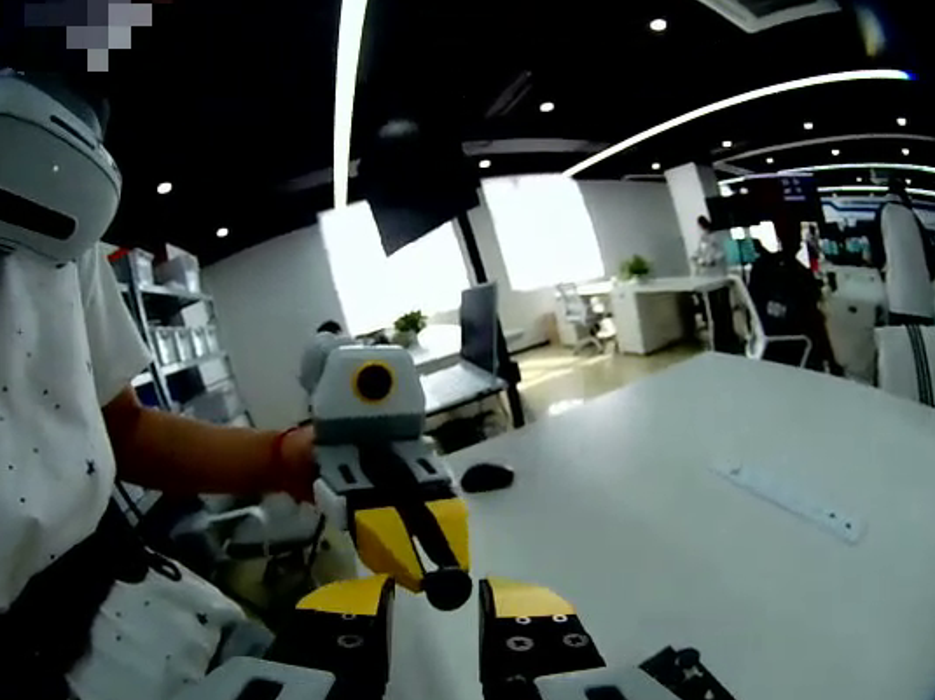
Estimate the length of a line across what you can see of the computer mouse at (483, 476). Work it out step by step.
Actual size ~ 9.4 cm
Opposite edges: (463, 479), (513, 473)
Size in pixels = sqrt((513 - 463)**2 + (479 - 473)**2) = 50 px
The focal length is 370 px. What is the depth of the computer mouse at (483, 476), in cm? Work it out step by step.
Depth = focal length * actual size / size in pixels = 370 * 9.4 / 50 = 69.6 cm
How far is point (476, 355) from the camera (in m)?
1.052
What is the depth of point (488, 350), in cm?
94.8
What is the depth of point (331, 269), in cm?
420.3
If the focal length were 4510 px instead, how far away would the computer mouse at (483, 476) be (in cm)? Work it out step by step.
Depth = focal length * actual size / size in pixels = 4510 * 9.4 / 50 = 847.9 cm
